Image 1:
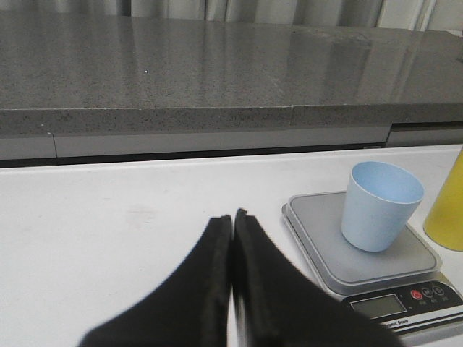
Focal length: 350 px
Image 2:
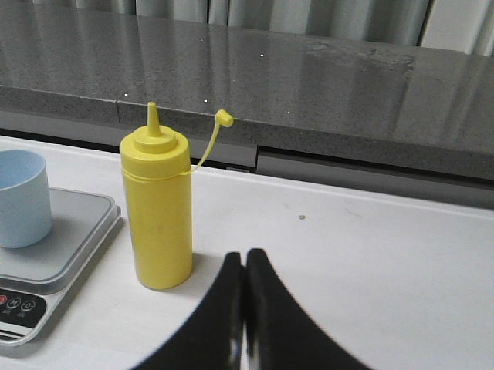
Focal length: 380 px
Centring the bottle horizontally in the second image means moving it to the right.
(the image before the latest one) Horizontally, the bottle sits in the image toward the right.
